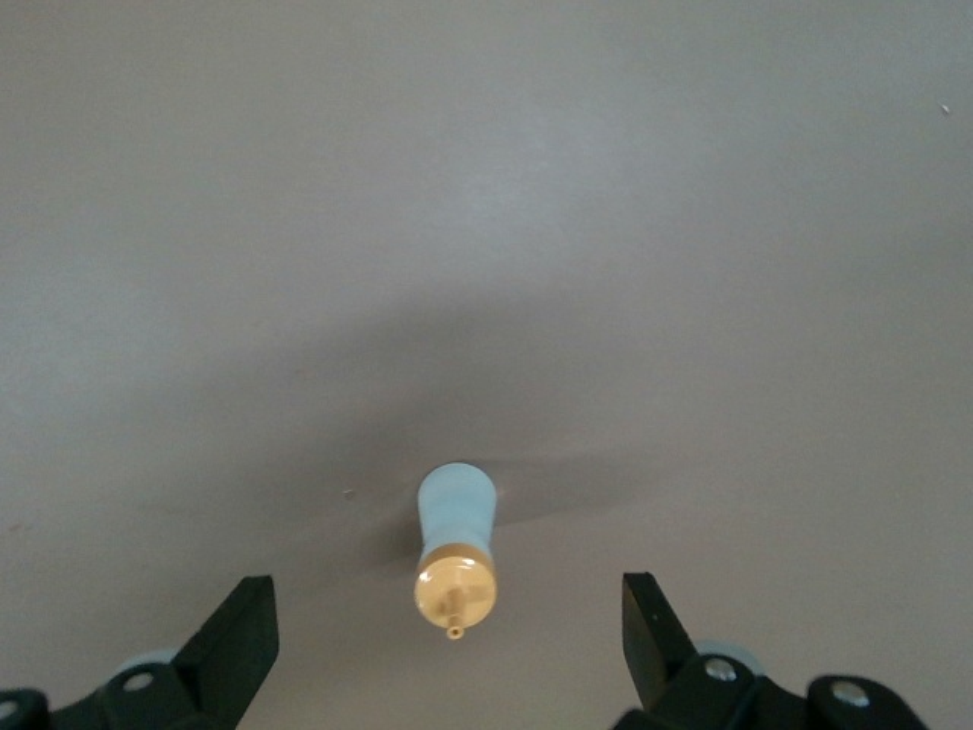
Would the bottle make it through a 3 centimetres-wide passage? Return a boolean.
False

